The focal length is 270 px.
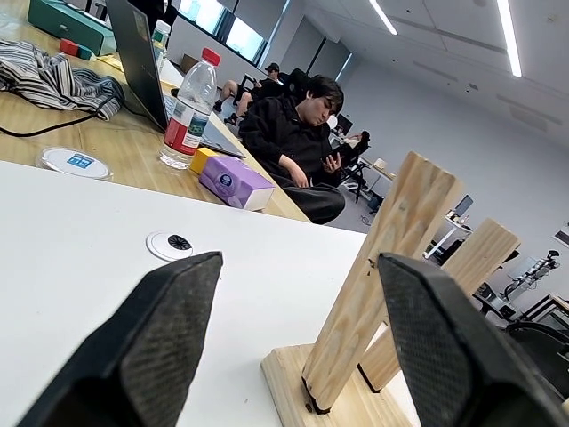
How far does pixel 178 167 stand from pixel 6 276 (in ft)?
1.285

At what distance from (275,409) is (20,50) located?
729 millimetres

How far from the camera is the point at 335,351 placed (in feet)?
0.723

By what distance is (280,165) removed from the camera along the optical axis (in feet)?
4.168

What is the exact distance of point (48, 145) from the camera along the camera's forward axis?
402 millimetres

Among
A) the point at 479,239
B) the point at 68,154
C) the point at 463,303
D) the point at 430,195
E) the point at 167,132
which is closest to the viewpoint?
the point at 463,303

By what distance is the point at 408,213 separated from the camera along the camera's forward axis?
172mm

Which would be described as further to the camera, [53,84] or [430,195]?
[53,84]

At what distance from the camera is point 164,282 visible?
66 millimetres

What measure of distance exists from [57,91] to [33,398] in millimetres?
590

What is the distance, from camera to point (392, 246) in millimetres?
180

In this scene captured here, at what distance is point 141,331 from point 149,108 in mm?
802

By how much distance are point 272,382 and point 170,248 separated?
0.200m

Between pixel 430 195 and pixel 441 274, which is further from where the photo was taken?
pixel 430 195

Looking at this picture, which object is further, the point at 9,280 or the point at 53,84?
the point at 53,84

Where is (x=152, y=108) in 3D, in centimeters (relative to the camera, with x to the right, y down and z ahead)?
(-35.4, -31.6, 68.1)

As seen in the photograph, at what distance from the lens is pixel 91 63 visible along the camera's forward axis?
2.608 feet

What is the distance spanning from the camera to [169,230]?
14.48 inches

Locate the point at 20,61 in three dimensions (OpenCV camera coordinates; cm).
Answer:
(-47.9, -30.3, 45.9)

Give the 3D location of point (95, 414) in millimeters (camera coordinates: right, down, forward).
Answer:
(-36, 33, 48)

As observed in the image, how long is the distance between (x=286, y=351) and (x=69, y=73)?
2.149 feet

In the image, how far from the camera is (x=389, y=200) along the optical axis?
18.0cm

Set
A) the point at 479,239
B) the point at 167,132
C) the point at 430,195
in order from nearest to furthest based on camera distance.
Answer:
the point at 430,195 → the point at 479,239 → the point at 167,132
